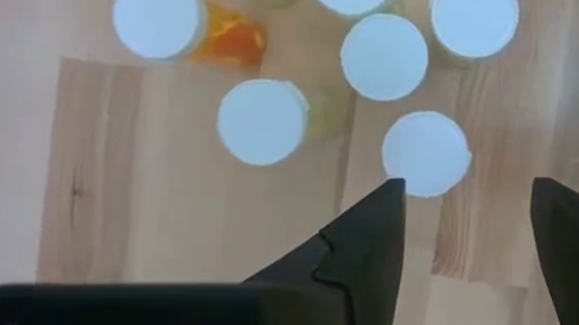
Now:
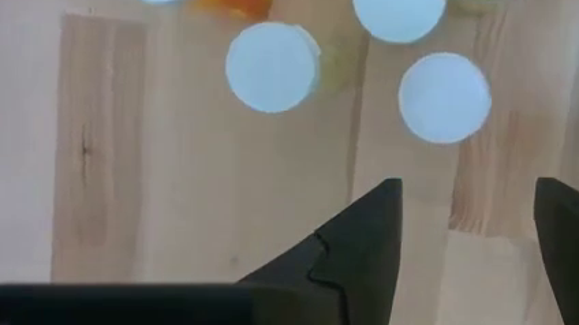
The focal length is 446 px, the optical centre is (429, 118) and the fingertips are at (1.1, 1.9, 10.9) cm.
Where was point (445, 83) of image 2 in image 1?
[427, 139]
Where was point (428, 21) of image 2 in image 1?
[411, 81]
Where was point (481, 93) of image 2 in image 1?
[461, 149]
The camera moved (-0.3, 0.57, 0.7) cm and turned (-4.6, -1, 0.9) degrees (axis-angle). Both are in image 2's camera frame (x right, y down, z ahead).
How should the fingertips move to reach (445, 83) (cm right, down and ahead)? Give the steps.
Same point in image 1: (427, 139)
Lens distortion: small
With the camera's turn undone = (427, 139) rotated by (4.6, 1, -0.9) degrees = (435, 103)
Shift in y = 103 − 83 = 20 px
Pixels from centre = 103 − 118 = -15 px
Depth = (focal length × move down − pixels from centre × move ahead) / shift = (446 × 0.57 − (-15) × 0.7) / 20 = (254.22 − (-10.5)) / 20 = 264.72 / 20 = 13.2 cm
Right of the camera = (x − centre x) × depth / focal length = (445 − 429) × 13.2 / 446 = 0.5 cm
Down from the camera = (y − centre y) × depth / focal length = (83 − 118) × 13.2 / 446 = -1.0 cm
Offset = (right, down, depth) − fingertips = (0.5, -1.0, 13.2) − (1.1, 1.9, 10.9) = (-0.6, -2.9, 2.3) cm
Would the fingertips close on that exact spot? no
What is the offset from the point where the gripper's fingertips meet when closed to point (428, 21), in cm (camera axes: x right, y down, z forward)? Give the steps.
Same point in image 1: (411, 81)
Lens distortion: small
With the camera's turn undone = (411, 81) rotated by (4.6, 1, -0.9) degrees = (418, 45)
Shift in y = 45 − 21 = 24 px
Pixels from centre = 45 − 118 = -73 px
Depth = (focal length × move down − pixels from centre × move ahead) / shift = (446 × 0.57 − (-73) × 0.7) / 24 = (254.22 − (-51.1)) / 24 = 305.32 / 24 = 12.7 cm
Right of the camera = (x − centre x) × depth / focal length = (428 − 429) × 12.7 / 446 = 0.0 cm
Down from the camera = (y − centre y) × depth / focal length = (21 − 118) × 12.7 / 446 = -2.8 cm
Offset = (right, down, depth) − fingertips = (0.0, -2.8, 12.7) − (1.1, 1.9, 10.9) = (-1.1, -4.7, 1.8) cm
Would the fingertips close on that exact spot? no
